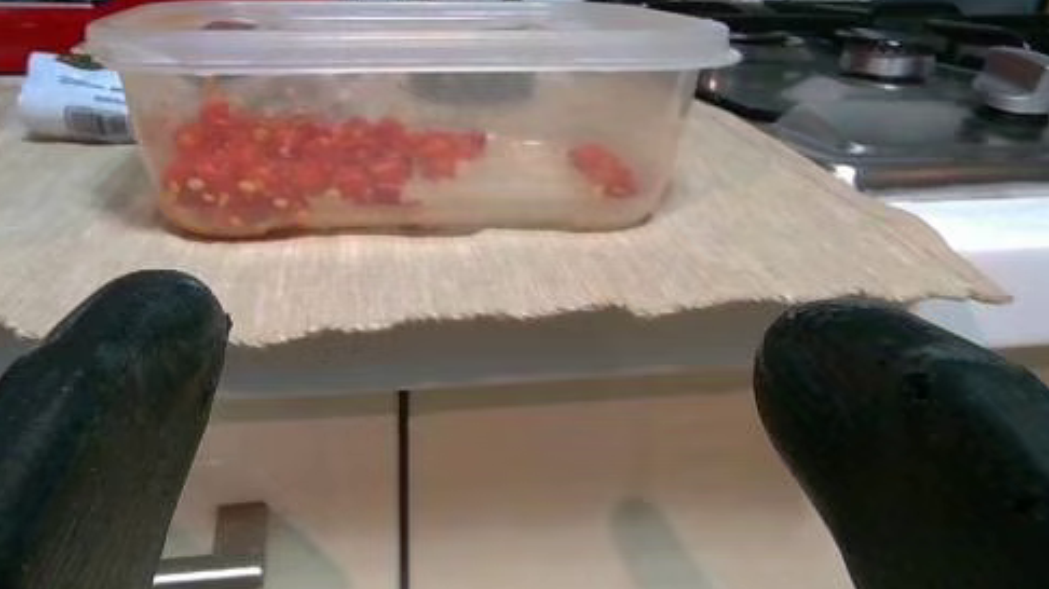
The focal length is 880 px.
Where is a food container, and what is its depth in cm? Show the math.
Pixel: (285, 115)
Edges: (131, 120), (682, 113)
Span in pixels = sqrt((682 - 131)**2 + (120 - 113)**2) = 551 px
Actual span ~ 15.5 cm
Distance from the camera = focal length * actual span / span in pixels = 880 * 15.5 / 551 = 24.8 cm
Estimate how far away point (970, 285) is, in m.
0.23
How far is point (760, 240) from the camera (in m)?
0.25
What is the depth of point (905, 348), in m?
0.08
